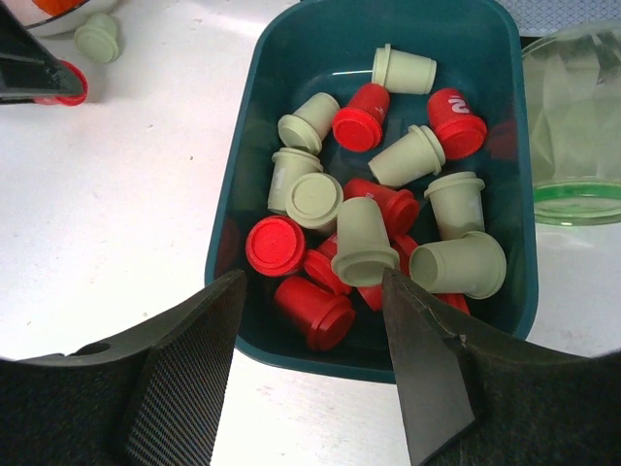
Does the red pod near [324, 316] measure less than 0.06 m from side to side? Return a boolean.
true

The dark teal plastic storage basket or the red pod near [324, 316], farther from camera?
the dark teal plastic storage basket

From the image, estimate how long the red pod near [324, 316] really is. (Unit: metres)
about 0.05 m

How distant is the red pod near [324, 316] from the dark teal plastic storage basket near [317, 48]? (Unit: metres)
about 0.20 m

